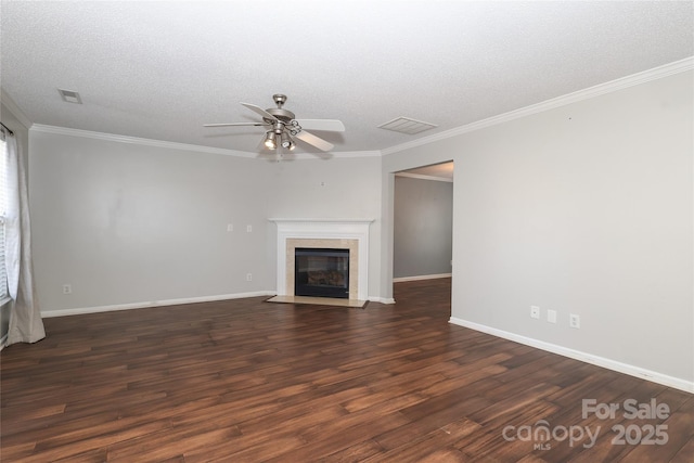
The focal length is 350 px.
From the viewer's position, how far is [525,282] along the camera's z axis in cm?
373

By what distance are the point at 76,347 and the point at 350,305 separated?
337 centimetres

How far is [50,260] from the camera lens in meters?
4.59

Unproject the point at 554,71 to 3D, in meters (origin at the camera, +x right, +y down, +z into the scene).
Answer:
(1.67, -1.29, 2.82)

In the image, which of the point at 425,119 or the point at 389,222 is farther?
the point at 389,222

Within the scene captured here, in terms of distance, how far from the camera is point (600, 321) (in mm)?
3129

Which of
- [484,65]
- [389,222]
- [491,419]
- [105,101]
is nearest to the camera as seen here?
[491,419]

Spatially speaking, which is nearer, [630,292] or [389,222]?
[630,292]

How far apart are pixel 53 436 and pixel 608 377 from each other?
3905 millimetres

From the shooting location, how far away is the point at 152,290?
207 inches

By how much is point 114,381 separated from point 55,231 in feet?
9.79

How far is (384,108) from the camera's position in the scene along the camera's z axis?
12.2 ft

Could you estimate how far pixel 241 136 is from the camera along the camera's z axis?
489cm

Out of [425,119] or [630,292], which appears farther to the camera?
[425,119]

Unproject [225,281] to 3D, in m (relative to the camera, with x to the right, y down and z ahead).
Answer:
(-2.02, 0.83, 5.82)

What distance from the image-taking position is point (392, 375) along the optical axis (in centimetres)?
287

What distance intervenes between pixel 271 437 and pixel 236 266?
4.18 meters

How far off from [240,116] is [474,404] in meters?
3.64

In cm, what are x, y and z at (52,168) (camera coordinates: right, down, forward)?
(-384, -82, 458)

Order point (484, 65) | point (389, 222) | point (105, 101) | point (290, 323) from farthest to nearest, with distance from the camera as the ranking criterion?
1. point (389, 222)
2. point (290, 323)
3. point (105, 101)
4. point (484, 65)

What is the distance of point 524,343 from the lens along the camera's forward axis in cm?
369

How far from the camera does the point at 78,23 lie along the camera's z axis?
87.2 inches

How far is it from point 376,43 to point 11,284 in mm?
4307
